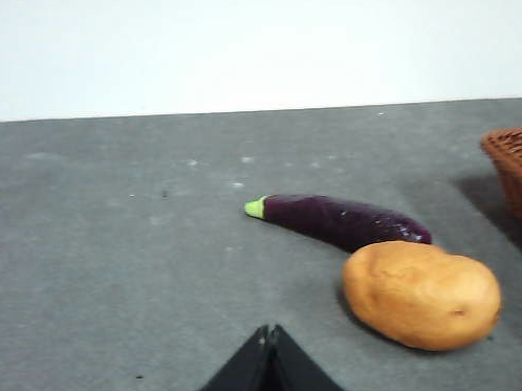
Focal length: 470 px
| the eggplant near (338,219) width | 0.040 meters |
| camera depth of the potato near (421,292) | 0.270 meters |
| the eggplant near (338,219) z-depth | 0.387 meters |
